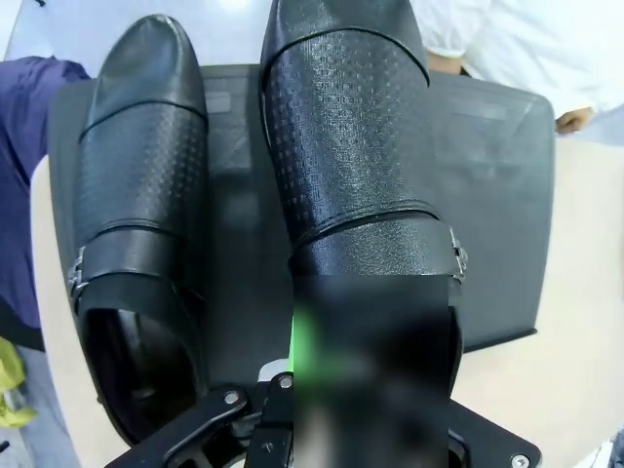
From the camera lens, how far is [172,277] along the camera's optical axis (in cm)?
16.0

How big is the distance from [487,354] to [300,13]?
41.4cm

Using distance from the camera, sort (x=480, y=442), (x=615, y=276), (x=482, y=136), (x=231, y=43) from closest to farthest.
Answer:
(x=480, y=442), (x=482, y=136), (x=615, y=276), (x=231, y=43)

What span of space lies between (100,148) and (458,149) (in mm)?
261

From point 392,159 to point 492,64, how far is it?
481mm

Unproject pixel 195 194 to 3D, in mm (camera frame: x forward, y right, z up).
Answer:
(184, -65, 25)

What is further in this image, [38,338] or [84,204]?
[38,338]

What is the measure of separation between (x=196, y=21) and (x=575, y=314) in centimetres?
130.6

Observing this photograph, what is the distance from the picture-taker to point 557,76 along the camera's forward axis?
0.399 metres

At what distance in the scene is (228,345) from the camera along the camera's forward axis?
253 mm

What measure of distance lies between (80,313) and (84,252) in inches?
1.27

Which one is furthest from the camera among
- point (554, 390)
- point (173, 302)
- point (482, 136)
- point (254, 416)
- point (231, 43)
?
point (231, 43)

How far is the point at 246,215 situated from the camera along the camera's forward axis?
235mm

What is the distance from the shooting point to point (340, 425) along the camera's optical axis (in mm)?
82

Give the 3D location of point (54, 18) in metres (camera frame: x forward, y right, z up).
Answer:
(1.075, -1.215, 1.035)

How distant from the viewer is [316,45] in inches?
4.77

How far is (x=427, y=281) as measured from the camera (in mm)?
107

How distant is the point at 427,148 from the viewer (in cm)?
12.6

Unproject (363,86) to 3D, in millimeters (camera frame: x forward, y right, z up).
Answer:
(119, 18, 56)

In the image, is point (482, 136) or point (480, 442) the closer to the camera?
point (480, 442)

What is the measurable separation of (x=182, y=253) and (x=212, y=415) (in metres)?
0.097

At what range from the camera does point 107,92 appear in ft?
0.591

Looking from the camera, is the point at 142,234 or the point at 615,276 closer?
the point at 142,234
